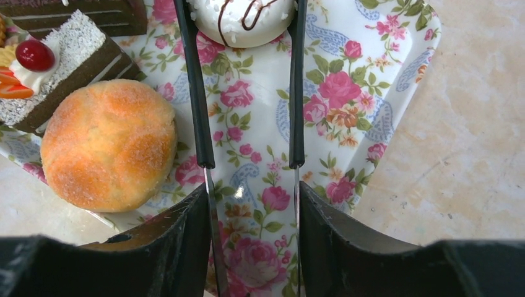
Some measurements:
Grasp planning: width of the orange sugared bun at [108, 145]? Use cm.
6.2 centimeters
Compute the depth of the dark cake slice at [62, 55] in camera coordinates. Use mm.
130 millimeters
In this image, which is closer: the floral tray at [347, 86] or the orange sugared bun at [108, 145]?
The orange sugared bun
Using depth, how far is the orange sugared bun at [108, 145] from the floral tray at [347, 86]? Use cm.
13.9 centimeters
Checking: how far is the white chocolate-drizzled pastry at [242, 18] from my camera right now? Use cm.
14.4 centimeters
